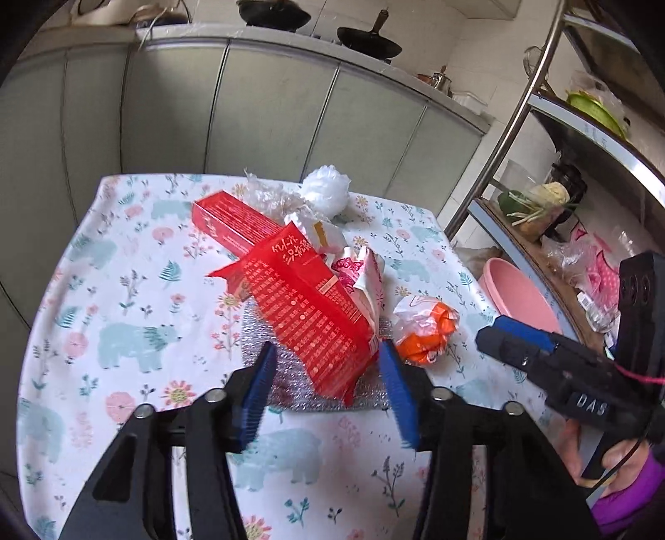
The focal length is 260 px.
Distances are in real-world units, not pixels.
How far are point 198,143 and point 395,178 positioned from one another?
2.782 ft

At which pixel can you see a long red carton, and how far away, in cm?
[239,222], 21.9 cm

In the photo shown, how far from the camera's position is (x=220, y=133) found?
2.481ft

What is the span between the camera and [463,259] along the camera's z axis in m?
0.67

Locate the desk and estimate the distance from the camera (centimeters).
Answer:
(124, 332), 13.6 centimeters

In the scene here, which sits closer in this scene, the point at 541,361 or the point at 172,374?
the point at 541,361

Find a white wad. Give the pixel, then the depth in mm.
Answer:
(326,193), 282 mm

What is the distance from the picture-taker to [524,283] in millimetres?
424

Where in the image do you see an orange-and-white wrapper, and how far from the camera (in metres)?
[424,328], 0.164 metres

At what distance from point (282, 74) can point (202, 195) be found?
713 mm

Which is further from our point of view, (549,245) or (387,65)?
(387,65)

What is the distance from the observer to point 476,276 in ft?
2.14

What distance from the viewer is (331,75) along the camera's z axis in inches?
26.80

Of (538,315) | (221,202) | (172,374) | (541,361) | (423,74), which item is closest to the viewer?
(541,361)

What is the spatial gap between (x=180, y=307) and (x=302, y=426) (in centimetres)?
12.3

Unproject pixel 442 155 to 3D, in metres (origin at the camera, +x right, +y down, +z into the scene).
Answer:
(0.520, -0.593, 1.005)

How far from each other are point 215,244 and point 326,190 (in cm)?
13.8

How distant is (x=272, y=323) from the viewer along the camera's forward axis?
12.6 centimetres

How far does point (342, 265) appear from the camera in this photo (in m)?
0.22

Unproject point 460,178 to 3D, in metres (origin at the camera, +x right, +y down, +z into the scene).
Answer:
(0.670, -0.538, 1.121)

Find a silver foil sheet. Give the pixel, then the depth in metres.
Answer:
(291, 386), 0.152 metres

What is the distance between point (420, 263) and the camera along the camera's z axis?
12.65 inches

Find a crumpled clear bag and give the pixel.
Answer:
(266, 195)
